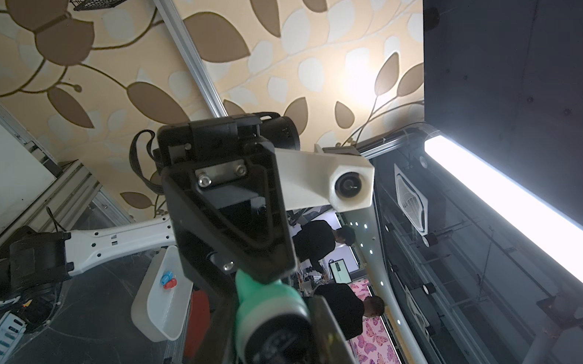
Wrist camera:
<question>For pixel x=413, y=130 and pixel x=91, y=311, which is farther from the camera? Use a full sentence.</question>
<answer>Of pixel x=413, y=130 and pixel x=91, y=311, the one sitting further away is pixel x=413, y=130.</answer>
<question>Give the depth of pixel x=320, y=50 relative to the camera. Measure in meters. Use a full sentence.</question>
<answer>Pixel x=320, y=50 sits 0.57 m from the camera.</answer>
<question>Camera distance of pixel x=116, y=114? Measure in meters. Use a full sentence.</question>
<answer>The distance between the lens and pixel x=116, y=114 is 0.57 m.</answer>
